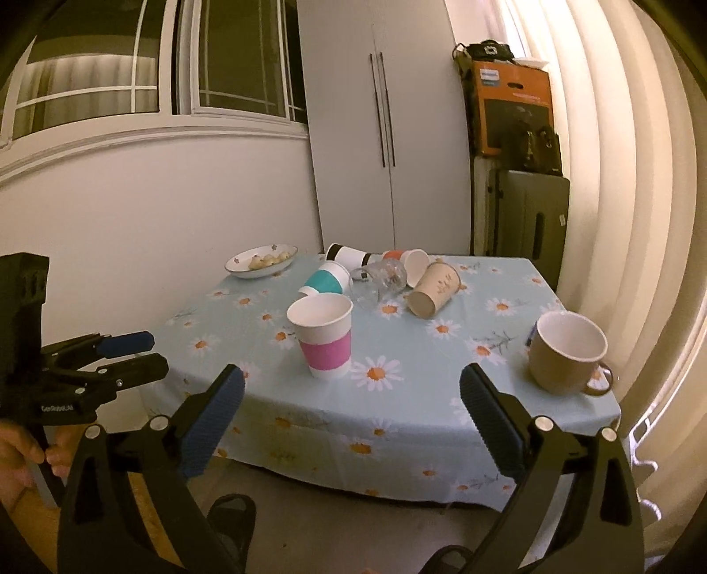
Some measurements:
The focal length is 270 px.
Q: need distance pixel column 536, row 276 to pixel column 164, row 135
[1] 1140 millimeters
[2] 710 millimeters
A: 1
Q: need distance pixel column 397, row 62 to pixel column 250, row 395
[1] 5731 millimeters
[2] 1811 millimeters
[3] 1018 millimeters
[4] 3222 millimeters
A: 2
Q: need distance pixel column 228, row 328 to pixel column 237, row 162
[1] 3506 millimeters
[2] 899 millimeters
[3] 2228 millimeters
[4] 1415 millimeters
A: 2
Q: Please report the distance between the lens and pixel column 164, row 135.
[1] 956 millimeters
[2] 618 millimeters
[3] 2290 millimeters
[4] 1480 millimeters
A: 2
